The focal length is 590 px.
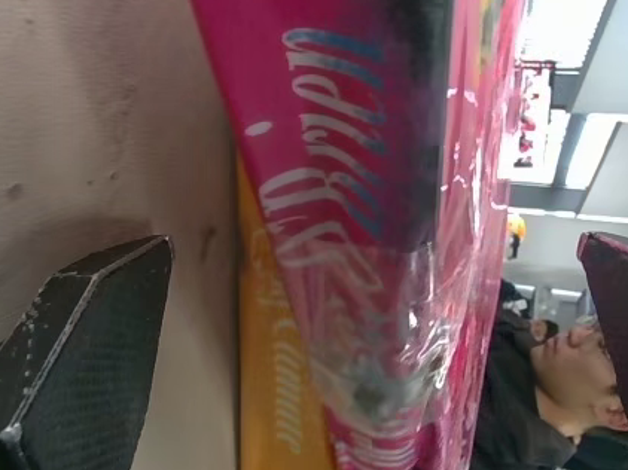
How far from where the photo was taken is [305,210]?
0.225 feet

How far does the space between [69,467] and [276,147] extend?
42 mm

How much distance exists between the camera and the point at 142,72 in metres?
0.100

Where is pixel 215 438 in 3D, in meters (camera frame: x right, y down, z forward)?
(-0.025, 0.051, 0.149)

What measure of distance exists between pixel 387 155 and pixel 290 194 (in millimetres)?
13

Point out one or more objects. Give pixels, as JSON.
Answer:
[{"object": "person", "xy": [533, 368]}]

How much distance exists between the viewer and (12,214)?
0.080 meters

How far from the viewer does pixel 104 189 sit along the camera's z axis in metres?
0.095

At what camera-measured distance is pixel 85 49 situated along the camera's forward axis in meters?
0.088

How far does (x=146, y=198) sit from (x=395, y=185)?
0.186ft

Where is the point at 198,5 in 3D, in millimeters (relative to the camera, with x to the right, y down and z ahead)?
(-12, -24, 59)

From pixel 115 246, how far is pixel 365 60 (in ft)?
0.176

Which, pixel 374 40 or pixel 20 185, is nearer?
pixel 374 40

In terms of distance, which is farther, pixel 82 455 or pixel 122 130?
pixel 122 130

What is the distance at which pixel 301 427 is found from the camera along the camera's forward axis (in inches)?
5.54

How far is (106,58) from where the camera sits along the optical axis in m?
0.092

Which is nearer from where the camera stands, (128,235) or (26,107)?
(26,107)

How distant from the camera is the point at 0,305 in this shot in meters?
0.081
